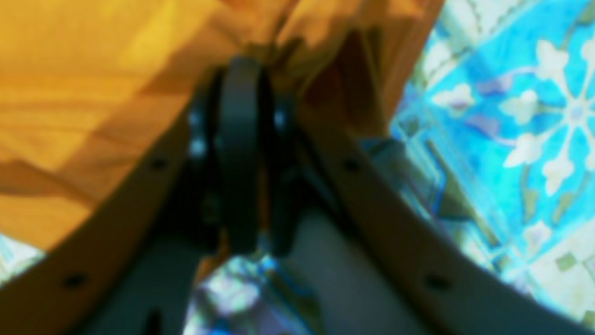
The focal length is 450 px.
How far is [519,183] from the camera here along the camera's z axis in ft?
0.61

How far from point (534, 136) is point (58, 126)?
0.559ft

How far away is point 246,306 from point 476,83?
4.79 inches

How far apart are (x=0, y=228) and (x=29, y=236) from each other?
1.1 centimetres

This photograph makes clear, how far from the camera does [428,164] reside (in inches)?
6.92

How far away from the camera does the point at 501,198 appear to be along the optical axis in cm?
18.7

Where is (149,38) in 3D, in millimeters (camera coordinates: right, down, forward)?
(-43, -38, 124)

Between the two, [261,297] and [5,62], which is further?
[261,297]

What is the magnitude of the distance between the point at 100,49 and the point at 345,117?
0.08 meters

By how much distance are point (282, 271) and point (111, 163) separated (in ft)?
0.26

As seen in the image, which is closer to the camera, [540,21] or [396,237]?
[396,237]

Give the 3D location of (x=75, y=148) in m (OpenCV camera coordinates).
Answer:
(-0.069, -0.006, 0.133)

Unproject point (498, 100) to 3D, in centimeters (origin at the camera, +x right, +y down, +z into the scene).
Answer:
(7.3, -2.5, 17.1)

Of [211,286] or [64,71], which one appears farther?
[211,286]

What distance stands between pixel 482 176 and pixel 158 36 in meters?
0.13

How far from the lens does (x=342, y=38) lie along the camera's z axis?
5.28 inches

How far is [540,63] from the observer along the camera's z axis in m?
0.17

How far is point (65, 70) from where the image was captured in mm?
124

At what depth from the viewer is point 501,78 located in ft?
0.55

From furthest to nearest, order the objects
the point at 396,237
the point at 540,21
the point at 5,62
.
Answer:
the point at 540,21 > the point at 5,62 > the point at 396,237

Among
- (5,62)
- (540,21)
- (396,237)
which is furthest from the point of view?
(540,21)

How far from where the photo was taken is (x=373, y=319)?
70 millimetres

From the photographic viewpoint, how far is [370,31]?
5.46 inches
